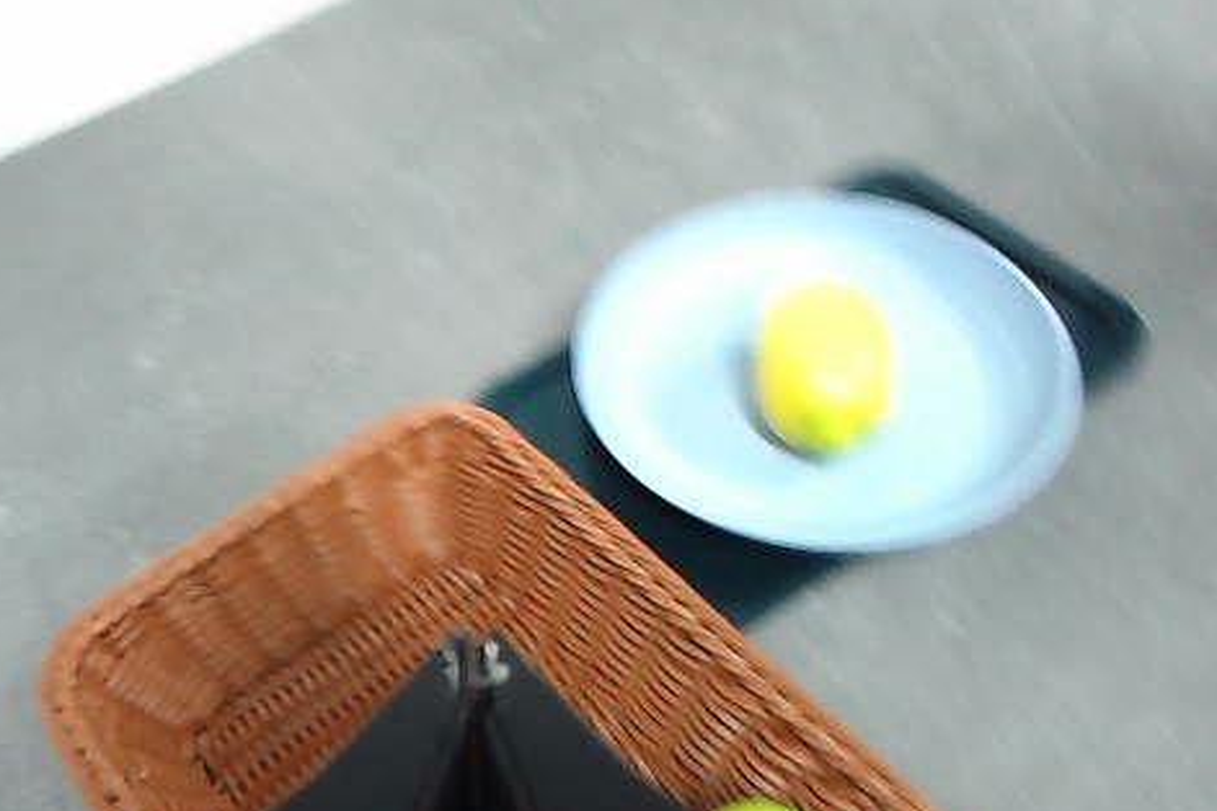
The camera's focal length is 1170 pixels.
Q: How much is the width of the lemon at (825, 342), in m?
A: 0.053
Q: What is the distance between the camera and the lemon at (825, 342), in m?
A: 0.466
Q: What's the spatial distance between the black tray at (745, 574) and the lemon at (825, 342), in m?
A: 0.098
